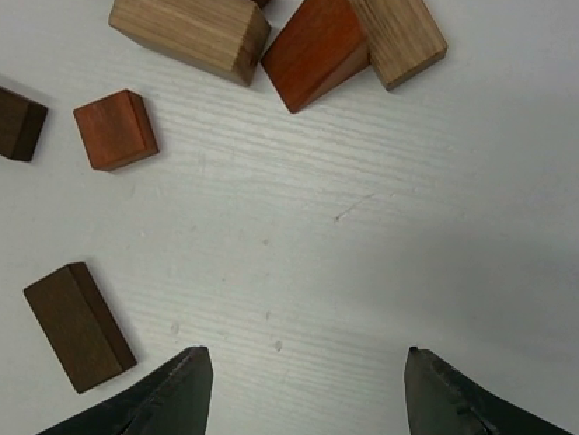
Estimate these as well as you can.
Input: In the picture, if the red cube at <117, 129> slid a little to the right, would the sideways gap between the red cube at <117, 129> and the tan block at <383, 16> widen?
Output: no
Input: Should the camera swing right or left to bring the tan block at <383, 16> toward the centre of the view?
Output: right
Input: If this picture were projected onto a translucent screen, which side would the tan cuboid at <187, 20> be on for someone watching from behind it: right or left?
Output: right
Input: Which side should I shove the dark brown cuboid at <79, 324> from, left or right, so it slides out of the frame across the more distant side edge?
Output: left
Input: Is it wrong to say that the orange-red wedge at <313, 44> sits right of the tan cuboid at <187, 20> from the camera's point of view?
Output: no
Input: In the camera image, which one lacks the other on its left side: the orange-red wedge at <313, 44> or the dark brown cuboid at <79, 324>?
Output: the dark brown cuboid
